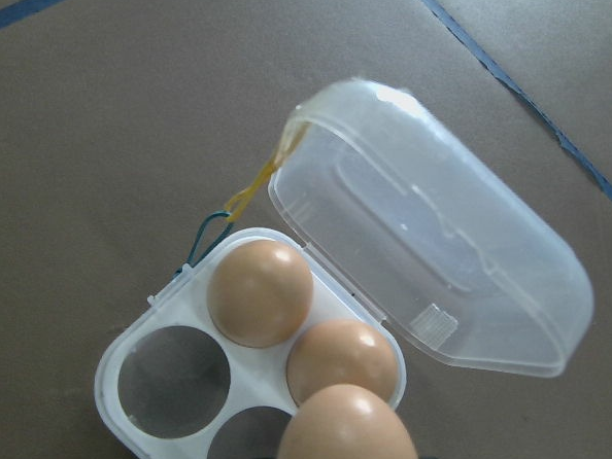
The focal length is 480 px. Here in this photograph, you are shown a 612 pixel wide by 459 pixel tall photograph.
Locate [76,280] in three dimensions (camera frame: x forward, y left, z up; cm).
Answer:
(22.2, 10.5, -2.3)

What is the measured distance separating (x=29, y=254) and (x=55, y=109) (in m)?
0.08

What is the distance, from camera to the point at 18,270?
21.7cm

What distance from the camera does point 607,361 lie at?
0.28 metres

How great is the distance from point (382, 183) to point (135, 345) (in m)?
0.12

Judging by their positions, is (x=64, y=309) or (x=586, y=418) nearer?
(x=64, y=309)

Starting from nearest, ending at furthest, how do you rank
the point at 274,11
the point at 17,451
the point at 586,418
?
the point at 17,451 < the point at 586,418 < the point at 274,11

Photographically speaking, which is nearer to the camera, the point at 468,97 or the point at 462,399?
the point at 462,399

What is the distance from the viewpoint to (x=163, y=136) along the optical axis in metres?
0.25

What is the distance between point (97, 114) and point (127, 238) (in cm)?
6.9

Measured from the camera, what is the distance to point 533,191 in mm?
307

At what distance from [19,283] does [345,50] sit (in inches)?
8.82

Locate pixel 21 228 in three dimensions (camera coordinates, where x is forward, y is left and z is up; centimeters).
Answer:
(22.3, 13.1, 0.0)

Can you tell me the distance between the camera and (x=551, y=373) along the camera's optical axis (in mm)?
134

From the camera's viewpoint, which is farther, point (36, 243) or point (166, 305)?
point (36, 243)

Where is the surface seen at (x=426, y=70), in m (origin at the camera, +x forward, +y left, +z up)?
(0.315, -0.079, 0.105)

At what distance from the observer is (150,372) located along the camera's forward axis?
0.22 metres

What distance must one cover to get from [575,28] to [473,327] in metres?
0.30

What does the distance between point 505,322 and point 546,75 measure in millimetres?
247

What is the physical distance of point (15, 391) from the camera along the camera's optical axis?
20.2 centimetres

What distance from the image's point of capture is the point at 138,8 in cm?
27.4

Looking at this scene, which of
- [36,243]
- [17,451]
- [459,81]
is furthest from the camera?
[459,81]

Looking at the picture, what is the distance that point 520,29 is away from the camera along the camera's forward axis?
35.2cm
